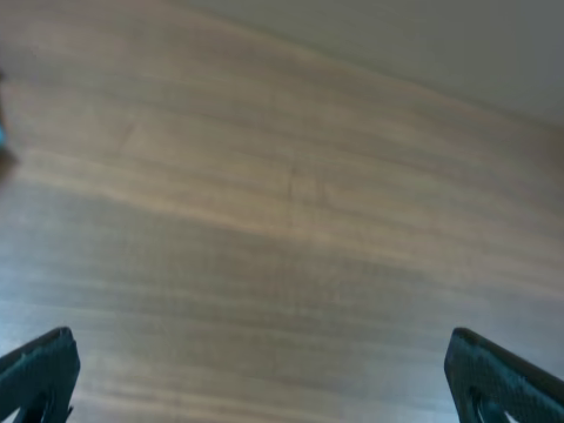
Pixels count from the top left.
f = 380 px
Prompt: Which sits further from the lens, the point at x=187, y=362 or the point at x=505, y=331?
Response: The point at x=505, y=331.

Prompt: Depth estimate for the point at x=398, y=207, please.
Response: Around 415 mm.

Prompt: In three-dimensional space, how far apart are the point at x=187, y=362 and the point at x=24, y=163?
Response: Around 203 mm.

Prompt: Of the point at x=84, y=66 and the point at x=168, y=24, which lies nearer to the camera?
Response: The point at x=84, y=66.

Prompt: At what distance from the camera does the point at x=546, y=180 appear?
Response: Around 568 mm.

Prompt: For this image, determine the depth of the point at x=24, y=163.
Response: Around 292 mm.

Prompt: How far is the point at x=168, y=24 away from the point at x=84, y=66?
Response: Around 154 mm.

